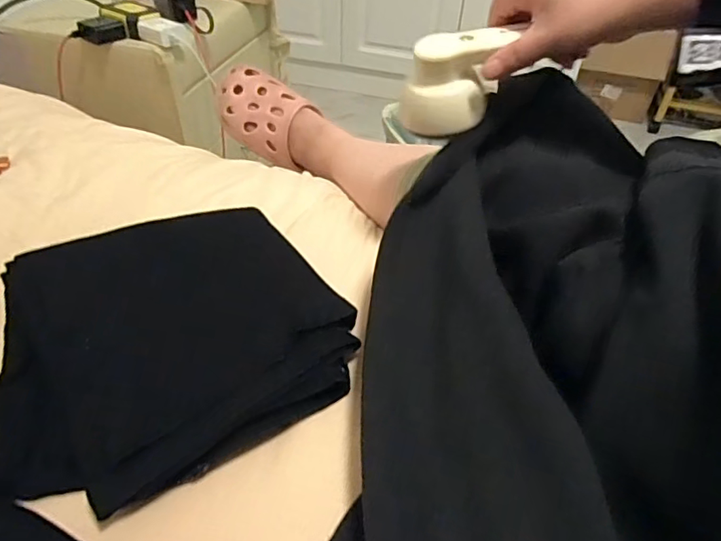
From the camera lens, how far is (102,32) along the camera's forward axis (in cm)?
92.6

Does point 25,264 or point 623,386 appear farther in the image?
point 25,264

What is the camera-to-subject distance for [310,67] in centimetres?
197.8

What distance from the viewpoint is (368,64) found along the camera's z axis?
1923 mm

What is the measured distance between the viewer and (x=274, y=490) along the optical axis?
1.279ft

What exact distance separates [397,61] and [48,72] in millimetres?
1217

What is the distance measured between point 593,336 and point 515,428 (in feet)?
0.272

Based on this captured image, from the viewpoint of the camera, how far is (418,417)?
369 mm

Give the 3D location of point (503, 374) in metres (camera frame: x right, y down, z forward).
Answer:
(0.103, 0.075, 0.367)

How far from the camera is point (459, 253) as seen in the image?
0.418 meters

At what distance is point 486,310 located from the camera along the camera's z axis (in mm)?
391

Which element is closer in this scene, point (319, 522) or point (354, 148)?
point (319, 522)

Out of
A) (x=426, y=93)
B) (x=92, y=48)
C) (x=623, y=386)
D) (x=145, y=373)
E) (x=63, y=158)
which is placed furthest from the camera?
(x=92, y=48)

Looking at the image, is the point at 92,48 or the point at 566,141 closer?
the point at 566,141

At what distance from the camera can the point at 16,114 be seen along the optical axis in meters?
0.756

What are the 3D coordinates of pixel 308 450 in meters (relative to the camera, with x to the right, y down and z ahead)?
(-0.042, 0.147, 0.414)

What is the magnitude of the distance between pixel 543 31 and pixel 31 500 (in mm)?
525

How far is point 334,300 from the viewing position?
0.468 m

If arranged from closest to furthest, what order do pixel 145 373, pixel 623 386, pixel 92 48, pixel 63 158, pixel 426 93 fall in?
pixel 623 386 → pixel 145 373 → pixel 426 93 → pixel 63 158 → pixel 92 48

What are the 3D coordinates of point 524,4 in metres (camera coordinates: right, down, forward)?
(0.133, -0.215, 0.431)

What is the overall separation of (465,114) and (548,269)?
16.4 cm

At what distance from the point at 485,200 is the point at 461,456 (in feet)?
0.694

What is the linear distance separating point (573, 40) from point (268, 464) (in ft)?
1.341
